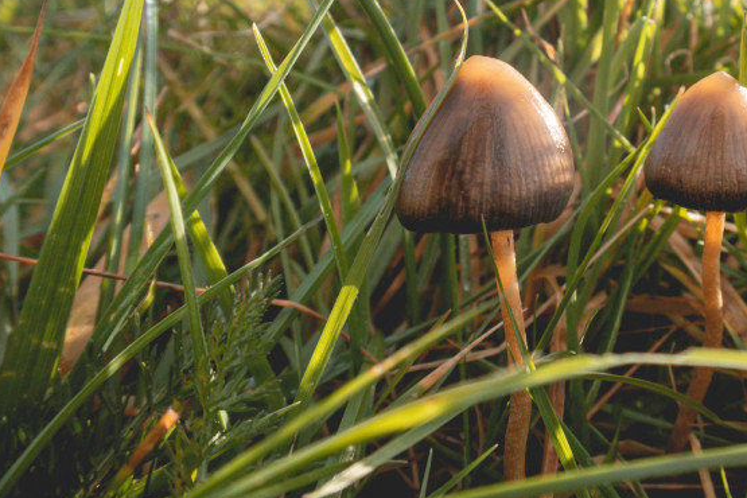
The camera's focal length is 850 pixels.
What's the grasp width for the mushroom stem at (x=708, y=325), in metres? Digits only.
Answer: 0.002
